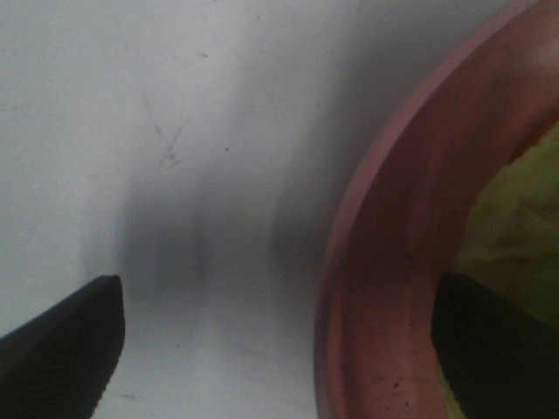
**Please report the distance between the lens and the sandwich at [515, 219].
A) 20.9 centimeters B) 11.9 centimeters**
B)

**Not the pixel distance, the real one: how far is the table at [175, 130] from the sandwich at [515, 219]?
A) 28.6 centimeters B) 16.8 centimeters C) 9.9 centimeters D) 48.8 centimeters**
C)

**Compute the depth of the table at [175, 130] in camera coordinates.
A) 6.3 centimeters B) 9.1 centimeters C) 13.0 centimeters D) 18.7 centimeters**
C)

**Depth reading at point [379, 388]?
A) 13.8 centimeters B) 7.2 centimeters C) 3.8 centimeters D) 2.0 centimeters**
A)

